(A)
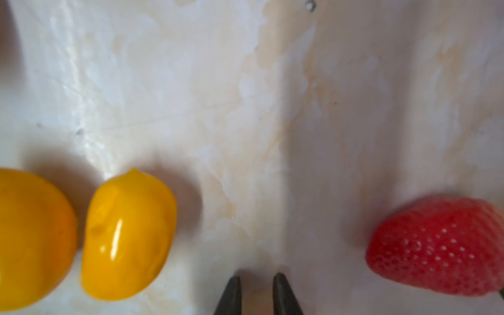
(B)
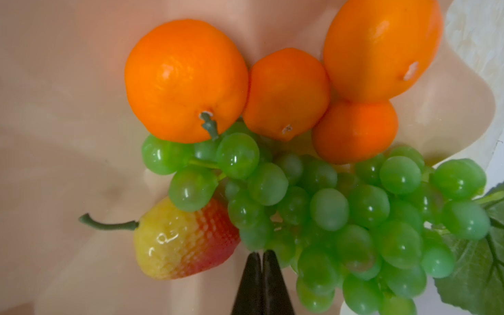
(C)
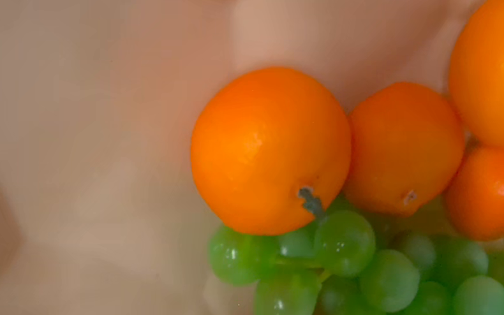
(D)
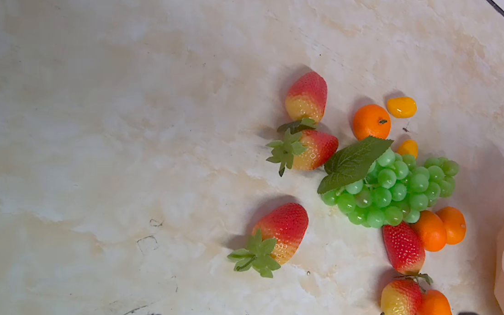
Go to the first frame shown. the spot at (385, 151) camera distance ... 9.2 centimetres.
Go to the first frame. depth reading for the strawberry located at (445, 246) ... 8.0 centimetres.
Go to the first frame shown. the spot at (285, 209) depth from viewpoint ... 9.0 centimetres.
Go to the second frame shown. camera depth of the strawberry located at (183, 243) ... 10.6 centimetres.
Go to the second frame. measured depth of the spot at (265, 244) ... 12.7 centimetres.
